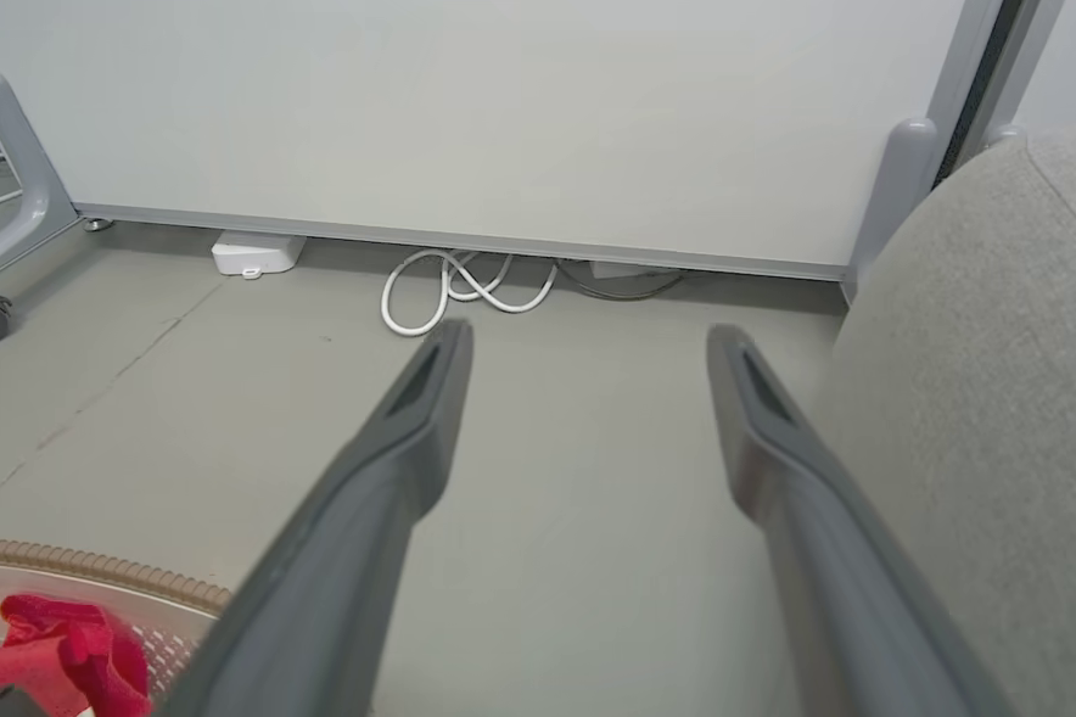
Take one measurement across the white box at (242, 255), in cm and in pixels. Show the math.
Actual span ≈ 9.9 cm
Opposite edges: (210, 252), (296, 260)
Apparent span = √((296 - 210)² + (260 - 252)²) = 86 px
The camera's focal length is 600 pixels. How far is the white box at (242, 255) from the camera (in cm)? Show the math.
Distance from the camera = focal length × actual span / apparent span = 600 × 9.9 / 86 = 69.1 cm
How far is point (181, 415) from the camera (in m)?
0.557
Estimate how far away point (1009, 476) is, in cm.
17.5
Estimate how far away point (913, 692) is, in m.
0.052
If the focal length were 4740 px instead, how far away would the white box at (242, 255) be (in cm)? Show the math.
Distance from the camera = focal length × actual span / apparent span = 4740 × 9.9 / 86 = 545.7 cm
